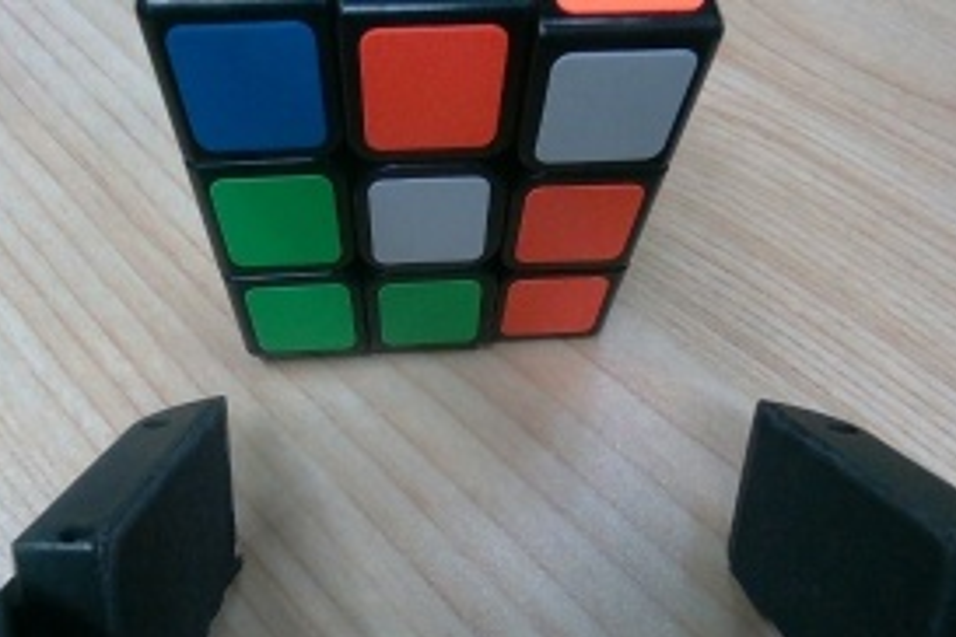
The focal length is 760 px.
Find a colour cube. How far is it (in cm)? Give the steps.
Position in the image: (428, 141)
Edges: (190, 178), (663, 178)
Size in the image = 663 - 190 = 473 px
Physical size ≈ 5.1 cm
Depth = focal length * physical size / size in the image = 760 * 5.1 / 473 = 8.2 cm
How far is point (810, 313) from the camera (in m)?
0.12
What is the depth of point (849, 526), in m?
0.07
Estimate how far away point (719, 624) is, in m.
0.10
